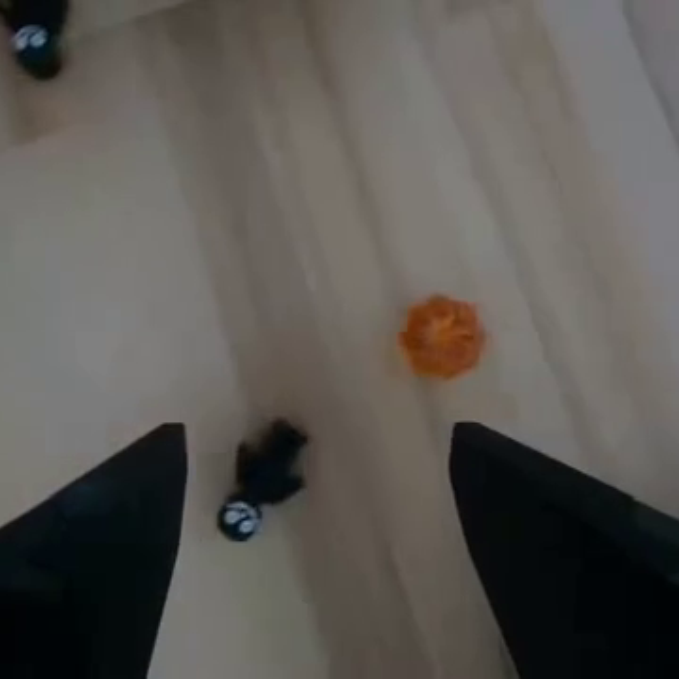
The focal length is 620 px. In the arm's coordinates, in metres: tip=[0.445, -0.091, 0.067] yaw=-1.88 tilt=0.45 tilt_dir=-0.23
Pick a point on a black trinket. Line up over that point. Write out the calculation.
Black trinket: pixel (261, 485)
Where the gripper would land: (309, 427)
Error right in the picture ~ -0.013 m
Error up in the picture ~ -0.015 m
Picture right, in the arm's axes = (cos(yaw), sin(yaw)) = (cos(-1.88), sin(-1.88)) = (-0.304, -0.953)
Picture up, in the arm's axes = (-sin(yaw), cos(yaw)) = (0.953, -0.304)
Move = error right * picture right + error up * picture up = -0.013 * (-0.304, -0.953) + (-0.015) * (0.953, -0.304) = (-0.010, 0.017) m
New position = tip + move = (0.445, -0.091) + (-0.010, 0.017) = (0.435, -0.074) m
Length of the move = sqrt((-0.010)**2 + 0.017**2) = 0.01972 m
Already lined up (within 0.02 m)? 0.01972 < 0.02, so yes
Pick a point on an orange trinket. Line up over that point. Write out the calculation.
Orange trinket: pixel (442, 338)
Where the gripper would land: (309, 427)
Error right in the picture ~ 0.037 m
Error up in the picture ~ 0.025 m
Picture right, in the arm's axes = (cos(yaw), sin(yaw)) = (cos(-1.88), sin(-1.88)) = (-0.304, -0.953)
Picture up, in the arm's axes = (-sin(yaw), cos(yaw)) = (0.953, -0.304)
Move = error right * picture right + error up * picture up = 0.037 * (-0.304, -0.953) + 0.025 * (0.953, -0.304) = (0.013, -0.043) m
New position = tip + move = (0.445, -0.091) + (0.013, -0.043) = (0.458, -0.134) m
Length of the move = sqrt(0.013**2 + (-0.043)**2) = 0.045 m
Already lined up (within 0.02 m)? 0.045 >= 0.02, so no
